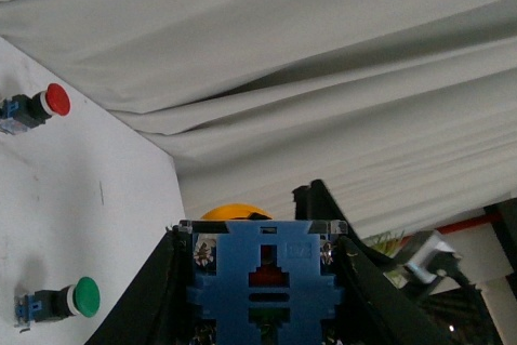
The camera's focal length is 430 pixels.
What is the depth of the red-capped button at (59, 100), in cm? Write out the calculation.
Real size ~ 3.2 cm
Edge pixels: (47, 88), (68, 109)
Apparent size = sqrt((68 - 47)**2 + (109 - 88)**2) = 30 px
Distance from the camera = focal length * real size / apparent size = 430 * 3.2 / 30 = 45.9 cm
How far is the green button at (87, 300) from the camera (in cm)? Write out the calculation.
Real size ~ 3.6 cm
Edge pixels: (87, 277), (87, 316)
Apparent size = 316 - 277 = 39 px
Distance from the camera = focal length * real size / apparent size = 430 * 3.6 / 39 = 39.7 cm
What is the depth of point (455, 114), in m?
0.920
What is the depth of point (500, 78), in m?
0.837
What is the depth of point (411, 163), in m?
1.095
